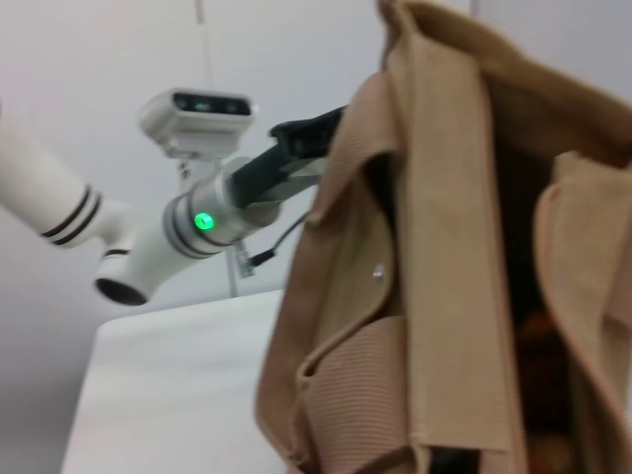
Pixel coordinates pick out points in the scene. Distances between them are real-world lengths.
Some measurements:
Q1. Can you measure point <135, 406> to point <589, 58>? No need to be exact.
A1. Around 66 centimeters.

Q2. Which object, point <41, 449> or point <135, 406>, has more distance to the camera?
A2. Point <41, 449>, by depth.

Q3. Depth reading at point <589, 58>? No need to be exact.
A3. The depth is 72 centimeters.

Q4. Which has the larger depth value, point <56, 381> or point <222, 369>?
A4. The farther one is point <56, 381>.

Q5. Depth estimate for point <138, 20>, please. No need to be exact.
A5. About 75 centimeters.

